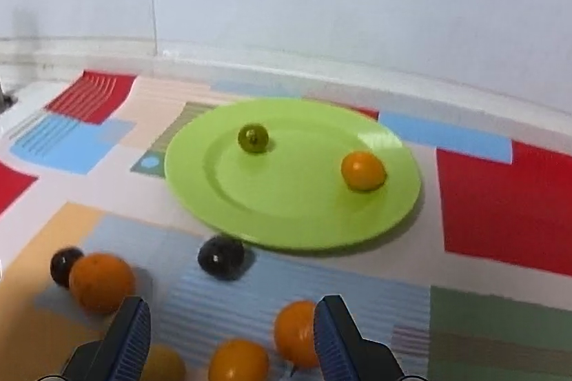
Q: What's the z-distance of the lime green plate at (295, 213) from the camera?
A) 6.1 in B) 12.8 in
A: B) 12.8 in
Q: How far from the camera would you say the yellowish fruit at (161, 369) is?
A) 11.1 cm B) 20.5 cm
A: B) 20.5 cm
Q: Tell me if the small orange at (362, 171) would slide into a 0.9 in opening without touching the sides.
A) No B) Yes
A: A) No
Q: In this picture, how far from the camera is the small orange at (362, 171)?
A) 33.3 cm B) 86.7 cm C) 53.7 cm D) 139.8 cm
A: A) 33.3 cm
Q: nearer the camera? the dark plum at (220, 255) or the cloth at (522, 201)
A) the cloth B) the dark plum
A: B) the dark plum
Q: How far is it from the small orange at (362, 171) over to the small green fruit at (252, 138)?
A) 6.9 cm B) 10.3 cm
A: B) 10.3 cm
